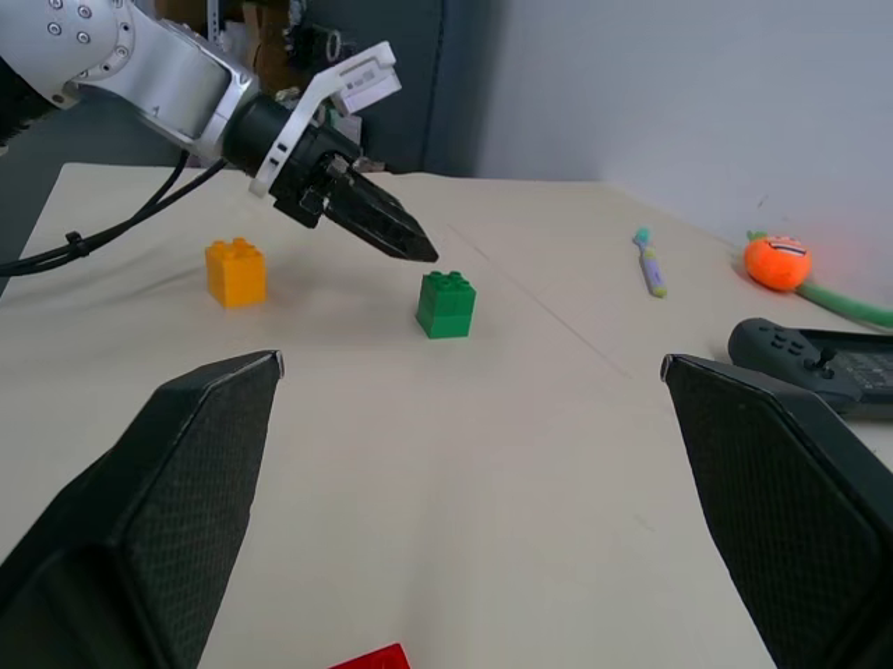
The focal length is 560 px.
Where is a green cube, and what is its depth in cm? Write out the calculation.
Pixel: (448, 296)
Edge pixels: (445, 275), (445, 337)
Apparent size = 337 - 275 = 62 px
Physical size ≈ 4.4 cm
Depth = focal length × physical size / apparent size = 560 × 4.4 / 62 = 39.7 cm
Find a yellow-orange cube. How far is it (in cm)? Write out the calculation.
Pixel: (237, 272)
Edge pixels: (233, 240), (239, 306)
Apparent size = √((239 - 233)² + (306 - 240)²) = 66 px
Physical size ≈ 4.4 cm
Depth = focal length × physical size / apparent size = 560 × 4.4 / 66 = 37.3 cm
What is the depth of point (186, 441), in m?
0.064
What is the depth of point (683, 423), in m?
0.093
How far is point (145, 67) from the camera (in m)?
0.289
